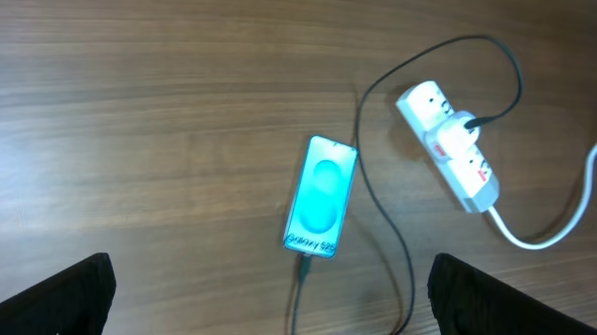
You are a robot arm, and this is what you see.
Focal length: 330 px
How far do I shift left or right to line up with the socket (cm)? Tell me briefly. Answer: Roughly 20.6 centimeters right for the socket.
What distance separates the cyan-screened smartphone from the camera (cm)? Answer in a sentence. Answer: It's 41.5 centimeters away.
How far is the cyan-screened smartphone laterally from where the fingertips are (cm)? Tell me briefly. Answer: 5.7 centimeters right, approximately.
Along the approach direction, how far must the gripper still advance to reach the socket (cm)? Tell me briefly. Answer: 36.7 centimeters.
